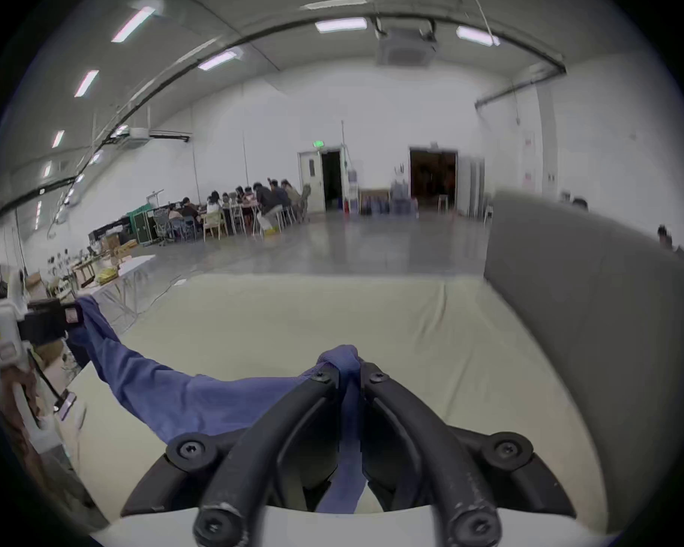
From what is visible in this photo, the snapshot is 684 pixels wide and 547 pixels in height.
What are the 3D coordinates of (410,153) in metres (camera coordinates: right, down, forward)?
(2.083, -3.709, 5.701)

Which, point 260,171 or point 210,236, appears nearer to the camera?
point 210,236

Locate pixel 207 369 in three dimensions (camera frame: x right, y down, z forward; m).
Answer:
(-0.472, 0.337, 0.605)

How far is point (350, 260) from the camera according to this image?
2.874 meters

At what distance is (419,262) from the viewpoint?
2.729 metres

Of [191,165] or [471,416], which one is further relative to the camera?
[191,165]

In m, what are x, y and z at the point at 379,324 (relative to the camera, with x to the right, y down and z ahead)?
(0.147, 0.203, 0.817)

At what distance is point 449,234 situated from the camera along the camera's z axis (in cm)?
402.2

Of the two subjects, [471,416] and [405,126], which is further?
[405,126]

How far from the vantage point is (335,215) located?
636.6 cm

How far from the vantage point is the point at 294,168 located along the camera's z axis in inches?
249.05

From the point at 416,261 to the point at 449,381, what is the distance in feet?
7.826

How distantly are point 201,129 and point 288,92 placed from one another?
12.271 ft

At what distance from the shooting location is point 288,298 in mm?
1034

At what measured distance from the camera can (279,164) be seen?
6.297 metres

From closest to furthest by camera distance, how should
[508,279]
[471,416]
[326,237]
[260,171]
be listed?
[471,416] → [508,279] → [326,237] → [260,171]

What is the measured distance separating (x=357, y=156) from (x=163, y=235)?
662.1 centimetres

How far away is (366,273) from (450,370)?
6.364ft

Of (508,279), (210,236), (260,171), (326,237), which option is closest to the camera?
(508,279)

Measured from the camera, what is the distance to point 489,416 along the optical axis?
0.393 metres

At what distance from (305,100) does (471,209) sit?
6205 millimetres

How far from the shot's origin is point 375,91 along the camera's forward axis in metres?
4.904

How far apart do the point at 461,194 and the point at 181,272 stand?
7.624 metres
